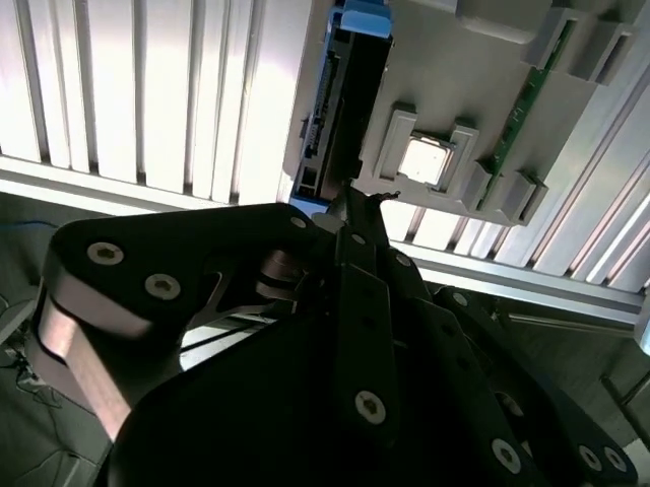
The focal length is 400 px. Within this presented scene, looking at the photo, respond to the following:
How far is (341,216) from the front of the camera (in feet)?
0.46

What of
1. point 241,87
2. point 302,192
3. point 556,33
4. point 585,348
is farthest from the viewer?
point 585,348

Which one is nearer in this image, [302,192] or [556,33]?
[302,192]

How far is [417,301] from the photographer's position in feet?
0.33

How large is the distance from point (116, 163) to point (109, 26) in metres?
0.10

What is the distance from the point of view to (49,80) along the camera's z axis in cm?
29.7

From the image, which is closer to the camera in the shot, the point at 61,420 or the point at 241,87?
the point at 241,87

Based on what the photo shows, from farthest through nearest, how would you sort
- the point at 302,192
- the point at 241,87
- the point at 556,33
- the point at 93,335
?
the point at 241,87 → the point at 556,33 → the point at 302,192 → the point at 93,335

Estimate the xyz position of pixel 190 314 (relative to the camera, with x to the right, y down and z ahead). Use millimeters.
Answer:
(-24, 13, 73)

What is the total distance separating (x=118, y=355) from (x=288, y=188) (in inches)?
10.76

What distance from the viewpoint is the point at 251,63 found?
0.29 m

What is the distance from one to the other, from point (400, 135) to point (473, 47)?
0.07 m

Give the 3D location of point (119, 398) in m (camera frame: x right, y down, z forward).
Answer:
(-0.035, 0.027, 0.068)

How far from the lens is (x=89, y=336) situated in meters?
0.07

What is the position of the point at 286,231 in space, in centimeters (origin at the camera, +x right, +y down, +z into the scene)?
(-1.0, -0.3, 10.7)

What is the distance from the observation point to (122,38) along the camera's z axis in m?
0.28

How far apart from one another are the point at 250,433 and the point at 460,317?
7.1cm

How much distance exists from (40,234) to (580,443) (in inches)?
65.24

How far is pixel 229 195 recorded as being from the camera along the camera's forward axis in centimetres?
34.5

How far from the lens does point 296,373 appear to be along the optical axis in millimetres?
74

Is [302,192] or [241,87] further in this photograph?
[241,87]

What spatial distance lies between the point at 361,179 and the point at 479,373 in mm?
253

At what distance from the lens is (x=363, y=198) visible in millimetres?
149
